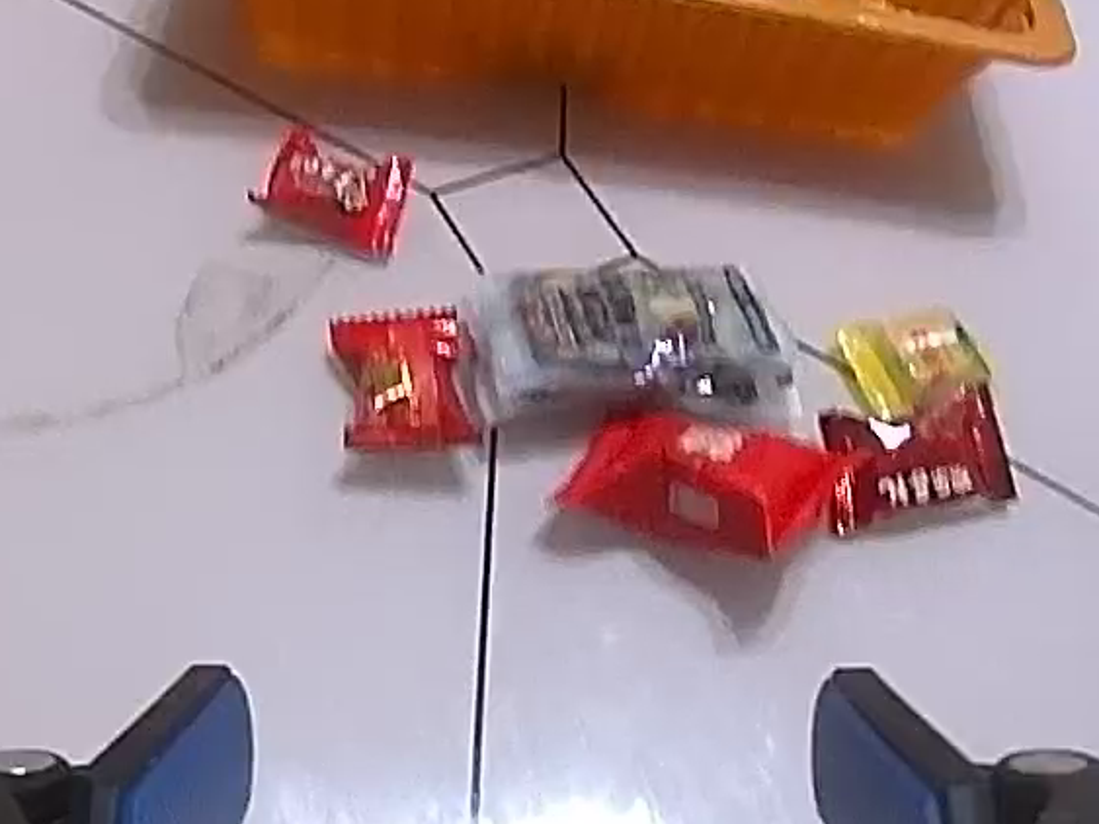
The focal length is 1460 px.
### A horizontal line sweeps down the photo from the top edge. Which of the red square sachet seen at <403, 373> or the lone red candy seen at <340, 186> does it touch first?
The lone red candy.

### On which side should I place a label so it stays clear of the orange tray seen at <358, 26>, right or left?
Right.

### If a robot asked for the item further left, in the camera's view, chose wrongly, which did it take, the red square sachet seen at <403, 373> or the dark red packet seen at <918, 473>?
The dark red packet.

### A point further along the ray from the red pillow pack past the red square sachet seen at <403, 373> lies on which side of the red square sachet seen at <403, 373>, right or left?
Left.

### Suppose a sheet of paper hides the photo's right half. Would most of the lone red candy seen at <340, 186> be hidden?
No.

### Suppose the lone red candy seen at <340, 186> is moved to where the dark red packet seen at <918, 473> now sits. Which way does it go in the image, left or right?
Right.

